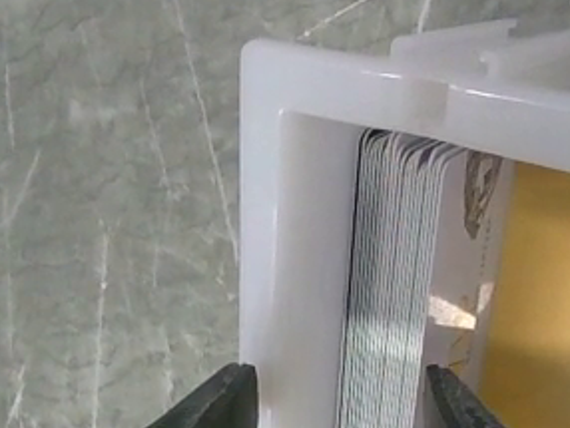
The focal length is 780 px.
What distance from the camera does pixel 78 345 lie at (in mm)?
320

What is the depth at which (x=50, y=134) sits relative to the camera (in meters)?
0.29

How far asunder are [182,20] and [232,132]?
3.6cm

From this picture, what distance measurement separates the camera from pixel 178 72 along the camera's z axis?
25.0 centimetres

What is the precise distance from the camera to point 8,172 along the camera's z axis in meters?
0.31

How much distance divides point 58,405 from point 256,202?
235 mm

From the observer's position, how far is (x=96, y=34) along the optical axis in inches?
10.47

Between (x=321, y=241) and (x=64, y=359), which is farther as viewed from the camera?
(x=64, y=359)

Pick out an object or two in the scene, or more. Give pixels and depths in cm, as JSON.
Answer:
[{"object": "white tray", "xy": [276, 200], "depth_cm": 13.9}, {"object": "silver cards", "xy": [383, 323], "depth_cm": 15.9}]

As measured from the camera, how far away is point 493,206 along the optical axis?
0.562ft

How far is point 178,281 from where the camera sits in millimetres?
276

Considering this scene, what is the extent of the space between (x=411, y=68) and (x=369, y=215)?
4.2 cm

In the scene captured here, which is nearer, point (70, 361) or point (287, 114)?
point (287, 114)

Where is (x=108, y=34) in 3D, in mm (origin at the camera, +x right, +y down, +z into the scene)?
(-55, -56, 262)

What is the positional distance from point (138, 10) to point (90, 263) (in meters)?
0.10

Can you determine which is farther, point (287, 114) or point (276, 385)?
point (276, 385)

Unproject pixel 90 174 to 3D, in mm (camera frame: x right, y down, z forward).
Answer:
(-68, -13, 287)

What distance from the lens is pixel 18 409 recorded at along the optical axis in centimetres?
36.0
